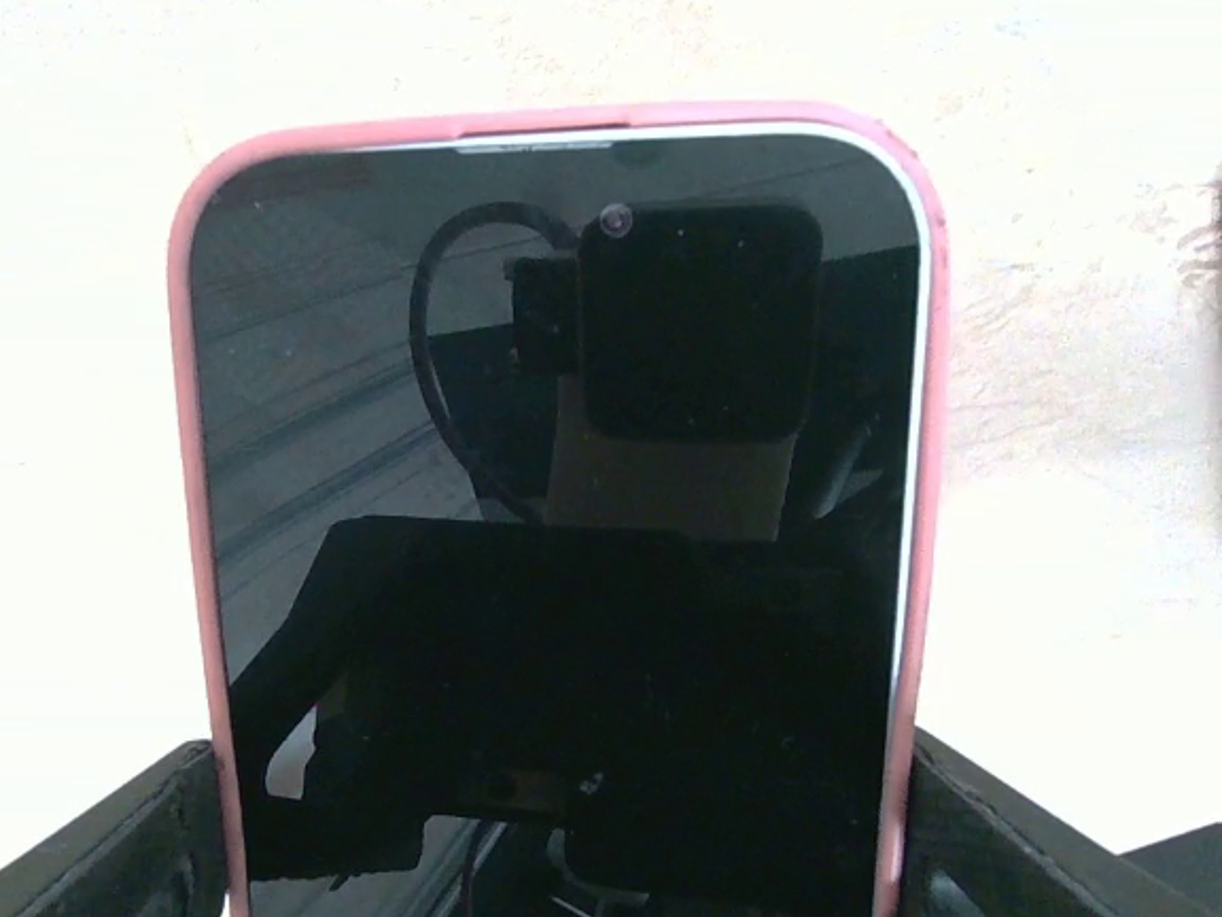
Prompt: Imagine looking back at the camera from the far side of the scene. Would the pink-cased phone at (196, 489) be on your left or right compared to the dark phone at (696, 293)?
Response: Right

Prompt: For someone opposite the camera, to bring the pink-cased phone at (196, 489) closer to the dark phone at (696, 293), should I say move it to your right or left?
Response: Left

